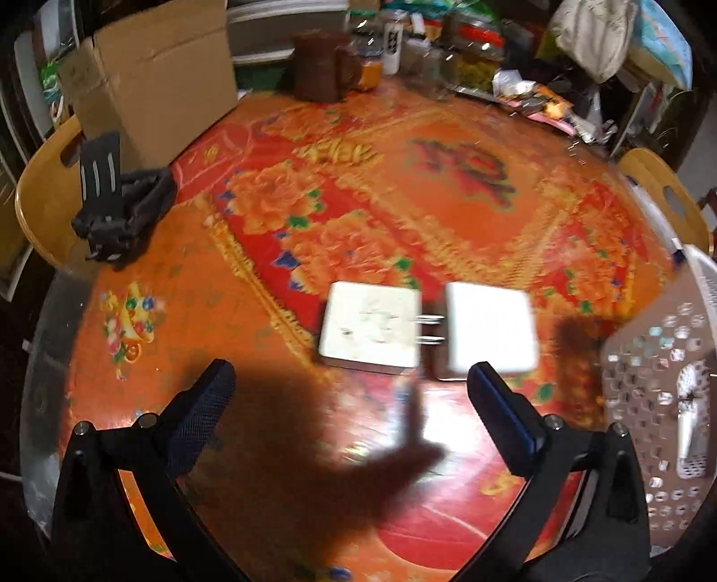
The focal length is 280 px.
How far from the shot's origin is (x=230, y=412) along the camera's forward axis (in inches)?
5.65

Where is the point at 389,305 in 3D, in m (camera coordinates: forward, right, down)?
(0.154, 0.021, 0.013)

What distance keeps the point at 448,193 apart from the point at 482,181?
58 mm

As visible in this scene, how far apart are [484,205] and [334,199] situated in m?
0.148

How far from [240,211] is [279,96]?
0.282 meters

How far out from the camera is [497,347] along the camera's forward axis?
13.3cm

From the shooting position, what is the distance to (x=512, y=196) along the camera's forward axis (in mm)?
257

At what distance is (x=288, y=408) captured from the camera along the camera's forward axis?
148mm

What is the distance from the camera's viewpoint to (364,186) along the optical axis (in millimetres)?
248

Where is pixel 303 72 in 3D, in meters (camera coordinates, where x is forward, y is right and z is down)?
(0.315, -0.070, -0.308)

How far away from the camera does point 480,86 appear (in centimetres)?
39.1

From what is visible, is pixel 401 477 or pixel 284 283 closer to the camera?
pixel 401 477

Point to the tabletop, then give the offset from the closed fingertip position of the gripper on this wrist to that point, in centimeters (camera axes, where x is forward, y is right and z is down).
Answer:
[448,188], offset (12.4, 9.9, -12.8)

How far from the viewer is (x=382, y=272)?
200 millimetres

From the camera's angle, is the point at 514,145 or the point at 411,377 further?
the point at 514,145

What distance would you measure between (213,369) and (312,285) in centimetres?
10.7

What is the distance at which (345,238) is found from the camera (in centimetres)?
21.5

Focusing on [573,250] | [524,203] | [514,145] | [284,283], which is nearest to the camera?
[284,283]
